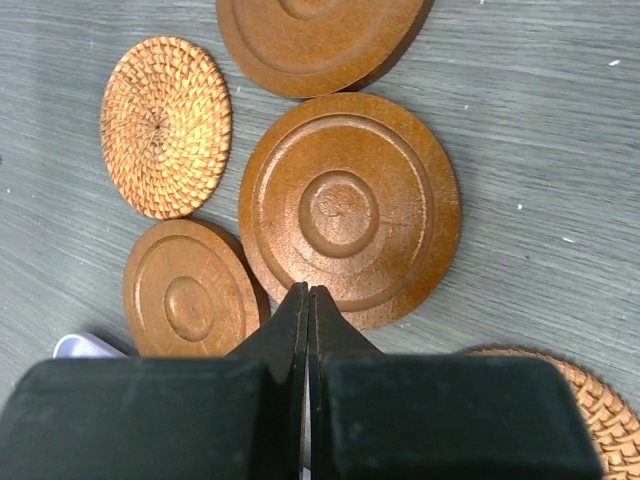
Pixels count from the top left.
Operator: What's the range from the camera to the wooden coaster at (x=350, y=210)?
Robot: 0.183 m.
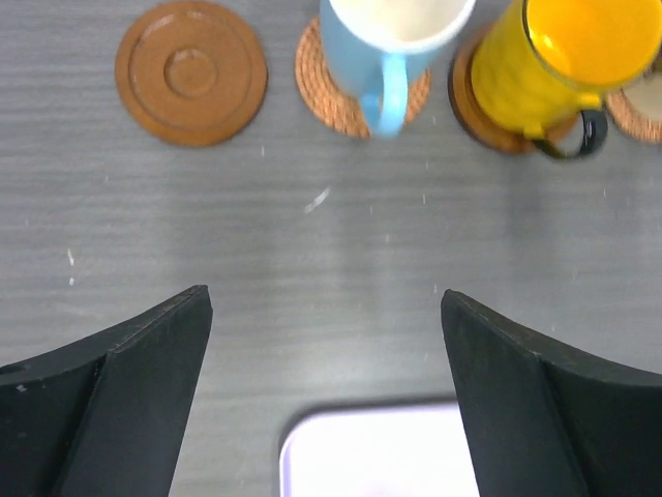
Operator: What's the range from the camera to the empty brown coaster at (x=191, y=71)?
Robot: 0.300 m.
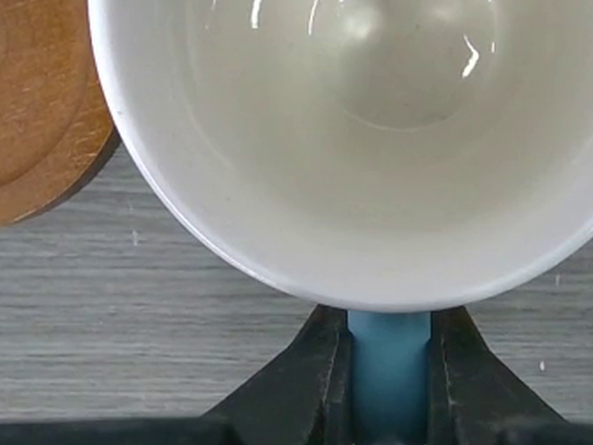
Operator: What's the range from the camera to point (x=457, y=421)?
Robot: 0.077 m.
